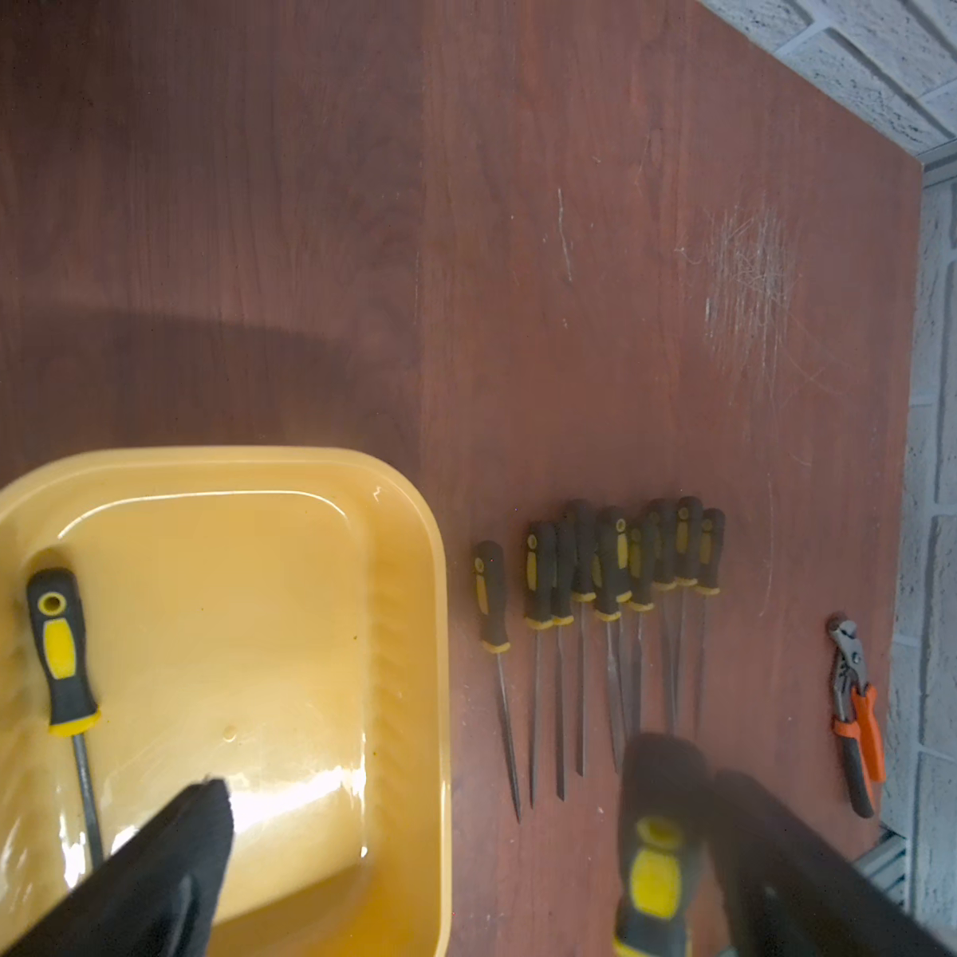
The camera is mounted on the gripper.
the shallow yellow plastic storage box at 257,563 distance from viewpoint	256 mm
required lateral move for the shallow yellow plastic storage box	left
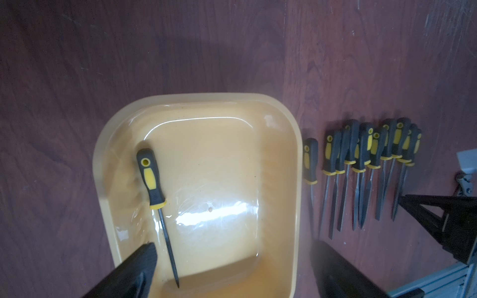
the shallow yellow plastic storage box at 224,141 distance from viewpoint	198 mm
required lateral move for the shallow yellow plastic storage box	left
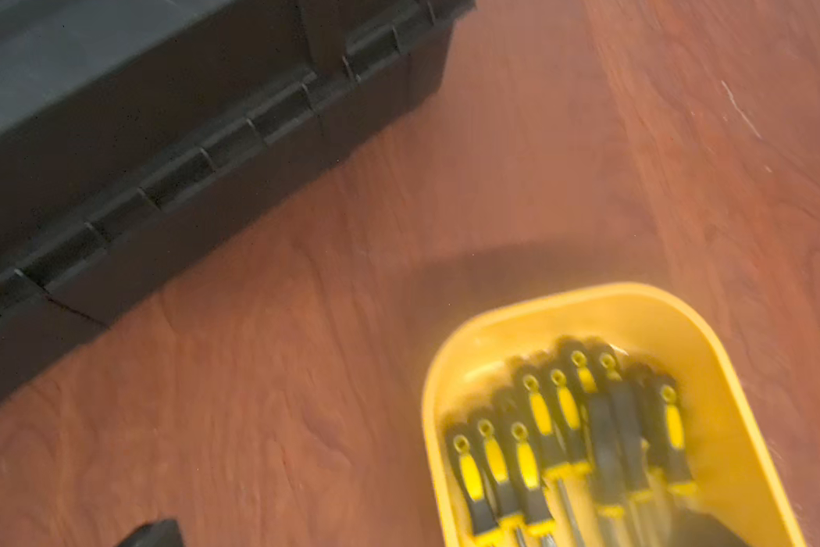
the shallow yellow plastic tub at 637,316 distance from viewpoint	316 mm
required lateral move for the storage box at 69,4	left
